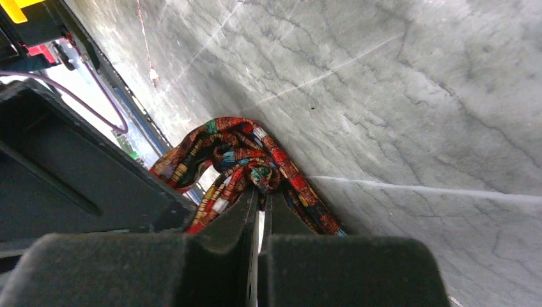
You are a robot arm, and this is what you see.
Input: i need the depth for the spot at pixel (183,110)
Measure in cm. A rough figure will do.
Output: About 22 centimetres.
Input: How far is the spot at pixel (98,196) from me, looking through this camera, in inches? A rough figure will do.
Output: About 4 inches.
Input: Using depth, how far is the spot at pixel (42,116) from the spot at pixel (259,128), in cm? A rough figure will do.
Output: About 9 centimetres.
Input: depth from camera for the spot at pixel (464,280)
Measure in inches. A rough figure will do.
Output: About 3 inches.
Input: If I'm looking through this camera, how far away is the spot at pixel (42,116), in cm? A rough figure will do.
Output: About 11 centimetres.
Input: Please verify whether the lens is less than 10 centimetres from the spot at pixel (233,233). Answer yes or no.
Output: Yes.
